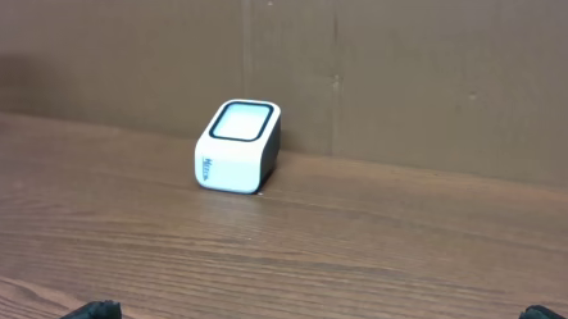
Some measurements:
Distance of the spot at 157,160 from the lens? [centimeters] 64 cm.
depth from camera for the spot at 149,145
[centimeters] 70 cm.
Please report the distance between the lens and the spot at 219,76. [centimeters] 67 cm.
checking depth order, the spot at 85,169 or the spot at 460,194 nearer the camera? The spot at 460,194.
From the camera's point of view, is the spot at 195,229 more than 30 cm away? Yes.
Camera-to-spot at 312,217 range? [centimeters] 48 cm.
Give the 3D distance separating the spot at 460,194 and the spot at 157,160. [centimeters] 44 cm.
